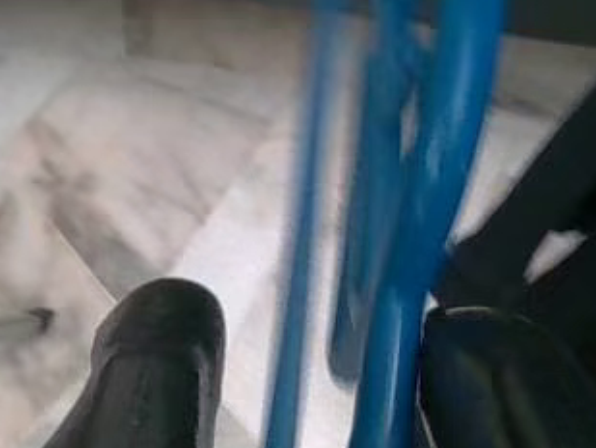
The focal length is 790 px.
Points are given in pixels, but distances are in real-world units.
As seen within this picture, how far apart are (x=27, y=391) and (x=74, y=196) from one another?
0.260m

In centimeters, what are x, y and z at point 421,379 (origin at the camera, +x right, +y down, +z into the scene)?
(1.4, 1.8, 9.1)

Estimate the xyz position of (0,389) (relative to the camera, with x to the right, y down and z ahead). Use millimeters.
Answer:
(-329, 182, 851)

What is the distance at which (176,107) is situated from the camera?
107.5 cm

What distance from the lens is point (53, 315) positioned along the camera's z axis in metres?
0.899

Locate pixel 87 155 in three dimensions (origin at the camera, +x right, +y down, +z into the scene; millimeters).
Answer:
(-277, -90, 1025)

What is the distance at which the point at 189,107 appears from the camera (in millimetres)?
1076

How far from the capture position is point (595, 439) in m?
0.070

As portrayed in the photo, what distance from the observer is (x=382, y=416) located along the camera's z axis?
0.295 ft

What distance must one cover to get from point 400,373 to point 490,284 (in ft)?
0.908

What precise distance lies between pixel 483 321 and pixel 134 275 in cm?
87.1

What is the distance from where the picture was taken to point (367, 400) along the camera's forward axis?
92 mm

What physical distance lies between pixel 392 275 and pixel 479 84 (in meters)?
0.024

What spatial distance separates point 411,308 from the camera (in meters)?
0.094

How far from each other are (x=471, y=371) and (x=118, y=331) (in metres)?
0.037

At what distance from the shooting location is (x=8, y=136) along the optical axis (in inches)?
40.78

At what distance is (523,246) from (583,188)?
0.037m

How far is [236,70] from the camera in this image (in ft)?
3.662
